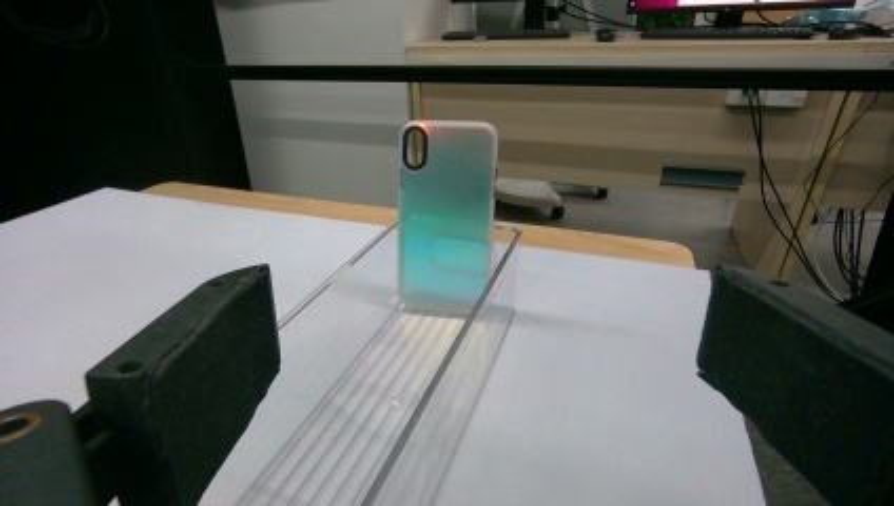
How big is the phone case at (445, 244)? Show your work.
Actual size ≈ 14.4 cm
Edge pixels: (443, 311), (449, 123)
Size in the image = sqrt((449 - 443)^2 + (311 - 123)^2) = 188 px
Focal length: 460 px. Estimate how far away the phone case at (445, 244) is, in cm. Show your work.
Distance from the camera = focal length * actual size / size in the image = 460 * 14.4 / 188 = 35.2 cm
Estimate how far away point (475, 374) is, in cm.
26.6
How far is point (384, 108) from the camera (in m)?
1.565
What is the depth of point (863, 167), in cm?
116.1
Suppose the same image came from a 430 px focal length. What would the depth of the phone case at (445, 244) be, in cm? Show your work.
Distance from the camera = focal length * actual size / size in the image = 430 * 14.4 / 188 = 32.9 cm
